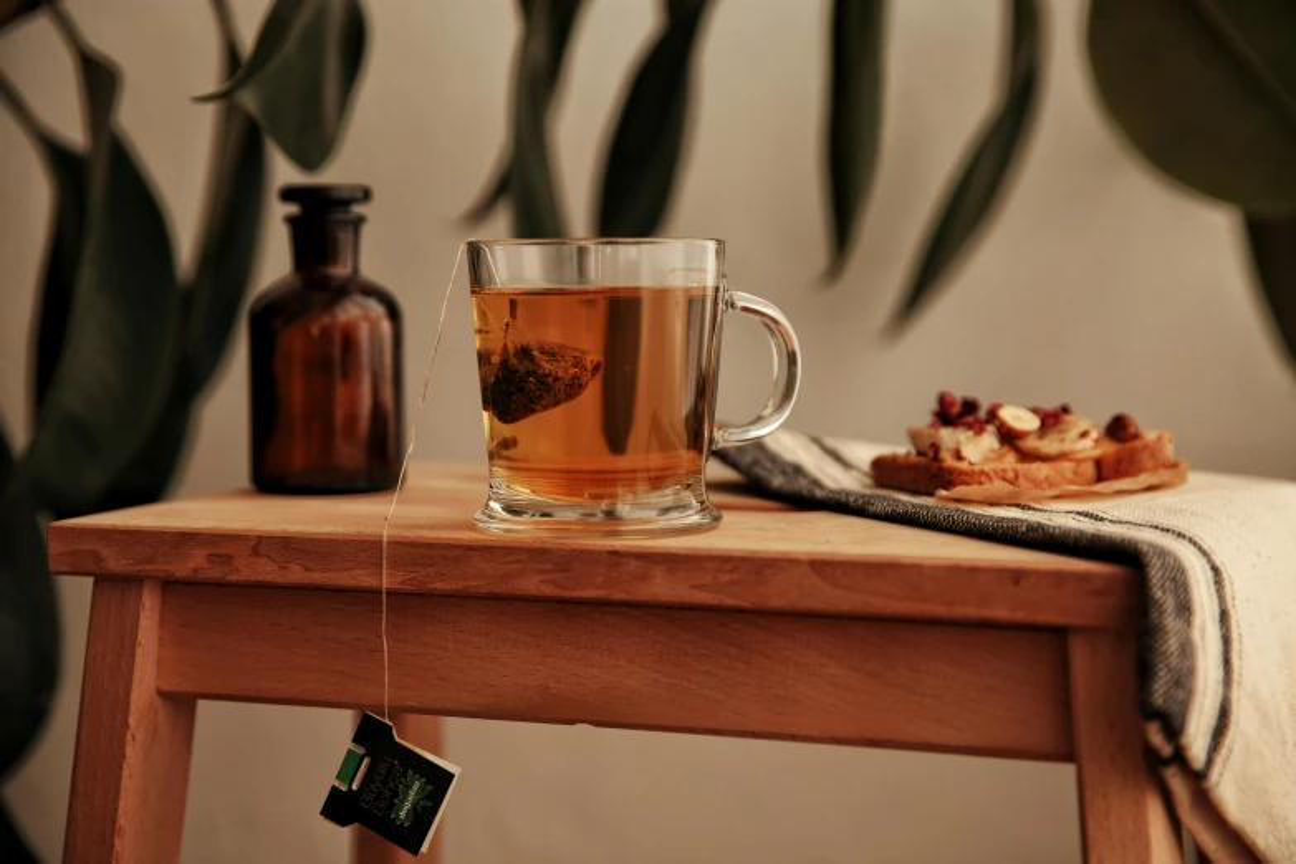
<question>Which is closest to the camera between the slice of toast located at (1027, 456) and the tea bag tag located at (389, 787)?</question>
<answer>The tea bag tag.</answer>
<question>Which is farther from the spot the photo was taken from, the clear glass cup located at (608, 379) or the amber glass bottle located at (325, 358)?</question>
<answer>The amber glass bottle.</answer>
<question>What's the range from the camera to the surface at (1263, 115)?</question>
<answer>76.5 centimetres.</answer>
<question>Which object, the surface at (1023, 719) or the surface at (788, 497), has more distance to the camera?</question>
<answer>The surface at (788, 497).</answer>
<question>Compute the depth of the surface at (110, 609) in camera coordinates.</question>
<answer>68.0 centimetres.</answer>
